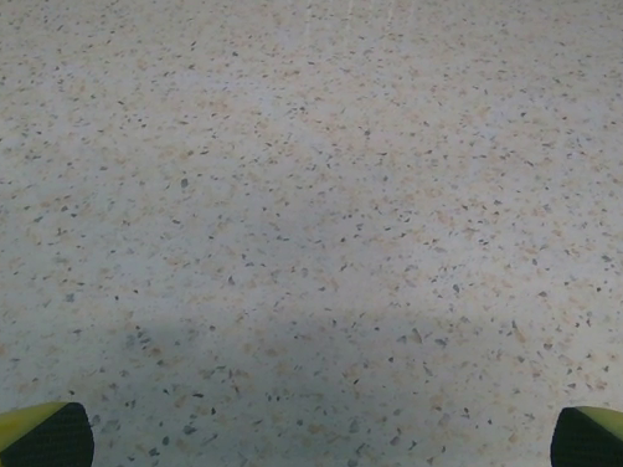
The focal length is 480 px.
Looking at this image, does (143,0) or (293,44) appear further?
(143,0)

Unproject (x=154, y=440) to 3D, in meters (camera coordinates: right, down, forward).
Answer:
(-0.050, 0.066, 0.151)

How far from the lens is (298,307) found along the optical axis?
0.185 m

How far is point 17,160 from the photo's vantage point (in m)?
0.224

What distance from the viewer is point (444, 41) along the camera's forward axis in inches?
12.39

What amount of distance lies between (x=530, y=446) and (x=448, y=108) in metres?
0.180

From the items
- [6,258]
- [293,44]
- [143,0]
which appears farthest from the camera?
[143,0]

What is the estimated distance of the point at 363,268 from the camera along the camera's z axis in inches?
7.80

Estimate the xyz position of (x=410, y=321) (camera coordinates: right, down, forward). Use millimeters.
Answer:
(38, 34, 184)

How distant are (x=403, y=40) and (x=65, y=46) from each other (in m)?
0.205

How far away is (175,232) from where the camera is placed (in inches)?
8.02

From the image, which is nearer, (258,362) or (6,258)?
(258,362)

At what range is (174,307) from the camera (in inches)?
7.15

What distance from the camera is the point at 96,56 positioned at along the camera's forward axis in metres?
0.280

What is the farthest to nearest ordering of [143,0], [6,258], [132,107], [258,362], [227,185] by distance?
[143,0]
[132,107]
[227,185]
[6,258]
[258,362]

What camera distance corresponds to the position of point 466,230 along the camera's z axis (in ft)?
0.705

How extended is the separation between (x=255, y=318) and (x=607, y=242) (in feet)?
0.528

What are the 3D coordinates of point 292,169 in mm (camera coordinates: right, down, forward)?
(-9, -30, 232)

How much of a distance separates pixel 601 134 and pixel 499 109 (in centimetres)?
5.6

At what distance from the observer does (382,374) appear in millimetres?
170

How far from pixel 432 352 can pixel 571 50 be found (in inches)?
9.86

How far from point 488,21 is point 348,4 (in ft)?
0.318

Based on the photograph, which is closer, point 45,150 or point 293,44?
point 45,150
